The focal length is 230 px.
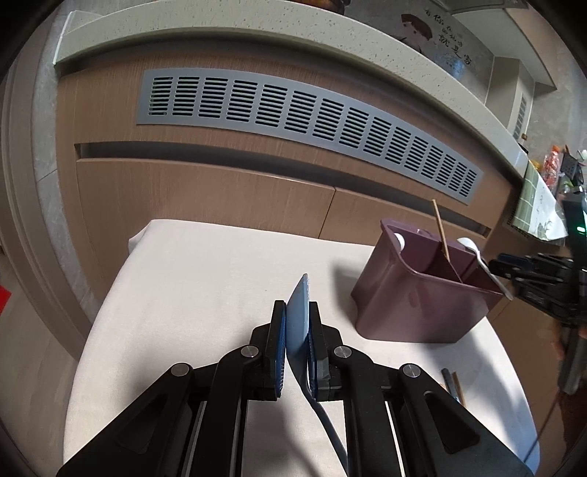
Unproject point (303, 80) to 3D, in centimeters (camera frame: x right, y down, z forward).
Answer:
(1.1, -20.5, 22.4)

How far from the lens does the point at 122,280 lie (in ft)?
0.627

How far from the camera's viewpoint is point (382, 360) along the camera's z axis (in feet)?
0.662

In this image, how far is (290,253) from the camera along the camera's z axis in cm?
31.1

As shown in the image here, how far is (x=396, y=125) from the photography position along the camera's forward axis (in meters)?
0.262

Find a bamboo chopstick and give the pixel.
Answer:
[441, 235]

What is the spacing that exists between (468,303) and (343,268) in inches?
7.08

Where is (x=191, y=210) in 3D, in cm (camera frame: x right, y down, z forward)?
(-15.3, -5.5, 31.0)

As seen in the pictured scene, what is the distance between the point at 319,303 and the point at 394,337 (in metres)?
0.092

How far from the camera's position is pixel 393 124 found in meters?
0.262

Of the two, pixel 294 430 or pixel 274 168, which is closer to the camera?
pixel 294 430

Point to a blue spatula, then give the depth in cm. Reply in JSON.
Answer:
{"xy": [298, 319], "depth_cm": 9.2}

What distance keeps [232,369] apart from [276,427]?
115 mm

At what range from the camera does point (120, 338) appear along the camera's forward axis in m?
0.144

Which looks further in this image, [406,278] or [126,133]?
[126,133]

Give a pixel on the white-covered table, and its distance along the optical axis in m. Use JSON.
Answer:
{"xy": [206, 279], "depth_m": 0.233}

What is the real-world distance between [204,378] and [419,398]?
2.71 inches

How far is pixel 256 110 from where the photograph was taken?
242 mm

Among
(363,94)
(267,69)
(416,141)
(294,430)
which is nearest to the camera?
(294,430)

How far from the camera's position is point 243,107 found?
0.778 ft

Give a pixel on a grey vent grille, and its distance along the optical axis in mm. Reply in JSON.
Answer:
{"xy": [312, 117], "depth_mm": 254}

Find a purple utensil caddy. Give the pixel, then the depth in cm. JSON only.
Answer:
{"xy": [422, 297], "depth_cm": 16.7}
